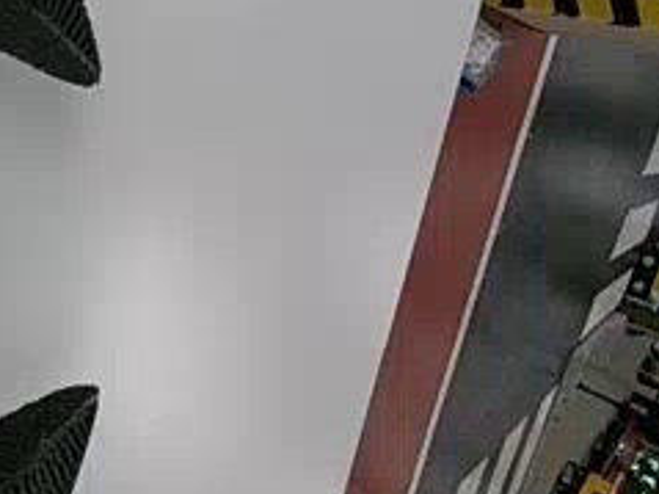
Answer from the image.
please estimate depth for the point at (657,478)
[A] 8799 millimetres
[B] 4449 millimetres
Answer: A
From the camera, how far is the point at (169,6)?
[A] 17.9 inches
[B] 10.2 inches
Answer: B
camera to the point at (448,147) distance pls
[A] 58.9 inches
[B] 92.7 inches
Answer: B
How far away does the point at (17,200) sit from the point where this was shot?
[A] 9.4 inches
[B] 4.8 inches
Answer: A
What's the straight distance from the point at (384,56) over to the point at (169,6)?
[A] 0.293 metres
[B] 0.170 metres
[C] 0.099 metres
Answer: B
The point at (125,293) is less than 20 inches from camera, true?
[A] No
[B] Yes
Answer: B
